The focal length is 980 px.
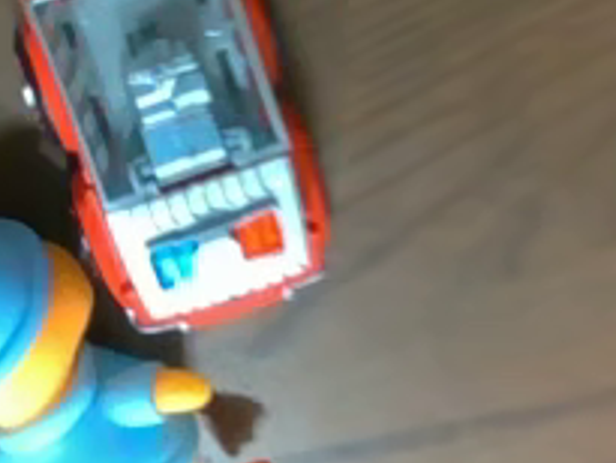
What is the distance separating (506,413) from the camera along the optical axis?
0.311 meters

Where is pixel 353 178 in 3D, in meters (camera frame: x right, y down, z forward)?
(0.011, -0.015, 0.278)

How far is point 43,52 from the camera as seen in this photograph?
7.22 inches

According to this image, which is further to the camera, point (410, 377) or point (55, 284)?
point (410, 377)

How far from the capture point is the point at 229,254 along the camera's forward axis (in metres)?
0.200

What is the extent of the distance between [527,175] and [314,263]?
0.324 feet

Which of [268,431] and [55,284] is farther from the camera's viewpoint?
[268,431]

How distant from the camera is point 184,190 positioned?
0.190m

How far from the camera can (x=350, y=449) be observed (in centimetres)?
30.5

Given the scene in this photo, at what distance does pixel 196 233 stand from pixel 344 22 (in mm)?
94

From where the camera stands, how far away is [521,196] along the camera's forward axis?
290 millimetres

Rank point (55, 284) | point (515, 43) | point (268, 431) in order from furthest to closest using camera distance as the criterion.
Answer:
point (268, 431) → point (515, 43) → point (55, 284)

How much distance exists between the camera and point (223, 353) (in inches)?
11.27

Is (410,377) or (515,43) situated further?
(410,377)

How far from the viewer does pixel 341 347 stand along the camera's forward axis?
29.3 cm

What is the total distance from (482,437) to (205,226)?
0.495ft

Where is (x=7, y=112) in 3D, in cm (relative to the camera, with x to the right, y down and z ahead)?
(-8.1, -3.2, 25.2)

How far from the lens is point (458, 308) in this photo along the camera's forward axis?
0.297 metres

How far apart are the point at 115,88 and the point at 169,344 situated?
11.5 centimetres

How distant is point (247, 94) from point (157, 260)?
39 millimetres

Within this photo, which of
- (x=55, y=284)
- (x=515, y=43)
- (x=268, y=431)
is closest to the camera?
(x=55, y=284)

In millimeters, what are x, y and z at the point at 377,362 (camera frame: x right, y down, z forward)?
(19, 38, 297)

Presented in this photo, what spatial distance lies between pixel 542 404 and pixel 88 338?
13.9 cm
